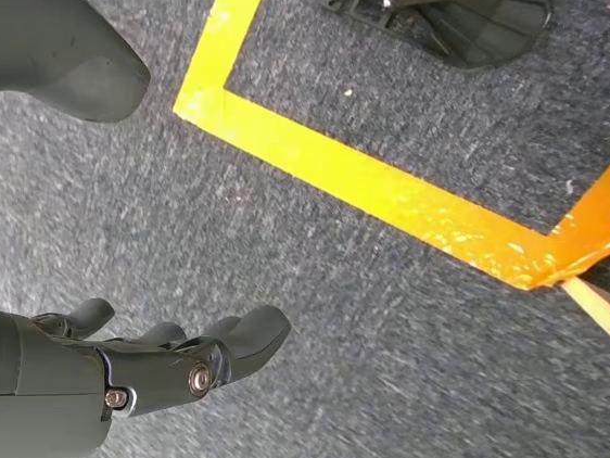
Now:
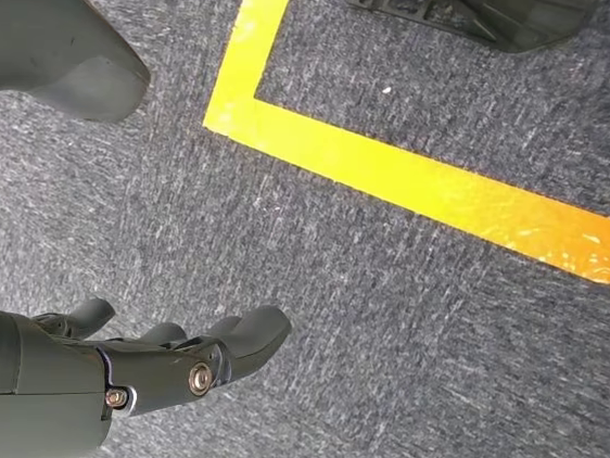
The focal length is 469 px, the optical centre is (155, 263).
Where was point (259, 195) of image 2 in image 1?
[222, 185]
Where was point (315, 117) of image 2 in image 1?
[280, 113]
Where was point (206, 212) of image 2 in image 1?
[171, 197]
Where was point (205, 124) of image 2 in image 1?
[175, 110]
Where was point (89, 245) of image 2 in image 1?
[55, 221]
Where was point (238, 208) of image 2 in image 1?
[201, 196]
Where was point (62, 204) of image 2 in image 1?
[30, 178]
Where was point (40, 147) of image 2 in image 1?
[11, 119]
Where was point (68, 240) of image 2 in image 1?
[35, 215]
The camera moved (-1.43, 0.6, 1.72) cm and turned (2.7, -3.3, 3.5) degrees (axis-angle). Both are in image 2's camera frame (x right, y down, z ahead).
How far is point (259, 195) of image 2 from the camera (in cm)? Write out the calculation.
In image 1: (222, 185)
Lens distortion: small
Corrected for the turn = (222, 185) rotated by (-2.7, 3.3, -3.5) degrees = (245, 202)
Parallax in x = 245 - 259 = -14 px
Pixels from centre = 245 - 155 = 90 px
Depth = (focal length * move right - pixels from centre * move ahead) / parallax = (469 * (-1.43) - 90 * 1.72) / (-14) = (-670.67 - 154.8) / (-14) = -825.47 / (-14) = 59.0 cm
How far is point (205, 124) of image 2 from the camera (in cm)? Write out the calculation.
In image 1: (175, 110)
Lens distortion: small
Corrected for the turn = (175, 110) rotated by (-2.7, 3.3, -3.5) degrees = (193, 132)
Parallax in x = 193 - 205 = -12 px
Pixels from centre = 193 - 155 = 38 px
Depth = (focal length * move right - pixels from centre * move ahead) / parallax = (469 * (-1.43) - 38 * 1.72) / (-12) = (-670.67 - 65.36) / (-12) = -736.03 / (-12) = 61.3 cm
